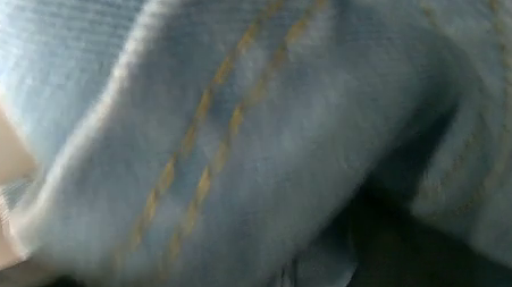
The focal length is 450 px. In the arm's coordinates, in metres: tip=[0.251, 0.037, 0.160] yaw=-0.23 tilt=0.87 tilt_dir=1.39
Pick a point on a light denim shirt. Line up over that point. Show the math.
Light denim shirt: at (218, 45)
Spot straight below the gripper: (254, 196)
Error right in the image ≈ 0.000 m
Error up in the image ≈ 0.036 m
Image right, in the arm's axes = (cos(yaw), sin(yaw)) = (cos(-0.23), sin(-0.23)) = (0.974, -0.228)
Image up, in the arm's axes = (-sin(yaw), cos(yaw)) = (0.228, 0.974)
Move = error right · image right + error up · image up = 0.000 · (0.974, -0.228) + 0.036 · (0.228, 0.974) = (0.008, 0.035) m
New position = tip + move = (0.251, 0.037) + (0.008, 0.035) = (0.259, 0.072) m
Distance to move = √(0.008² + 0.035²) = 0.036 m
Lined up before moving (within 0.02 m)? 0.036 ≥ 0.02, so no
